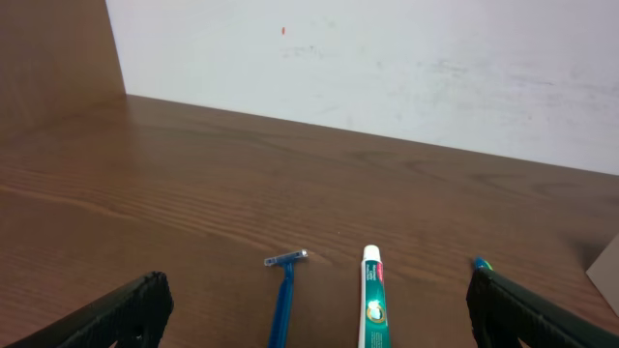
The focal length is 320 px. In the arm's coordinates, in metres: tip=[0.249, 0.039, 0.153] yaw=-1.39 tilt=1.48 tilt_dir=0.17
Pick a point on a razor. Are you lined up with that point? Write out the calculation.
Razor: at (282, 300)
Spot straight below the gripper: below the picture
Error right in the picture ≈ -0.006 m
Error up in the picture ≈ 0.116 m
Picture right, in the arm's axes = (cos(yaw), sin(yaw)) = (cos(-1.39), sin(-1.39)) = (0.180, -0.984)
Picture up, in the arm's axes = (-sin(yaw), cos(yaw)) = (0.984, 0.180)
Move = error right × picture right + error up × picture up = -0.006 × (0.180, -0.984) + 0.116 × (0.984, 0.180) = (0.113, 0.027) m
New position = tip + move = (0.249, 0.039) + (0.113, 0.027) = (0.362, 0.066) m
Length of the move = √(0.113² + 0.027²) = 0.116 m
Lined up (within 0.02 m)? 0.116 ≥ 0.02, so no
